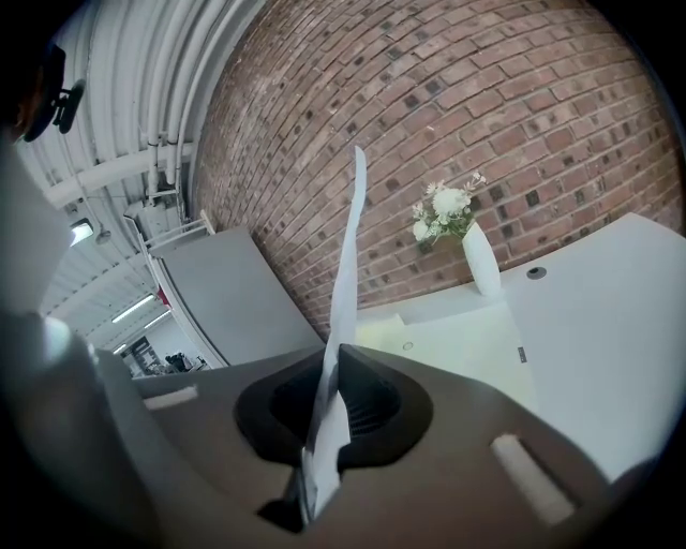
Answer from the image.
Operator: How far back from the lens is the spot at pixel (x=259, y=178) in centimetres?
Robot: 75.5 centimetres
Operator: What's the range from the camera to the spot at pixel (x=212, y=284) in centimetres?
Robot: 67.5 centimetres
Operator: How far into the scene is the spot at pixel (x=457, y=159), counting from the camera in centimetres?
Robot: 34.9 centimetres
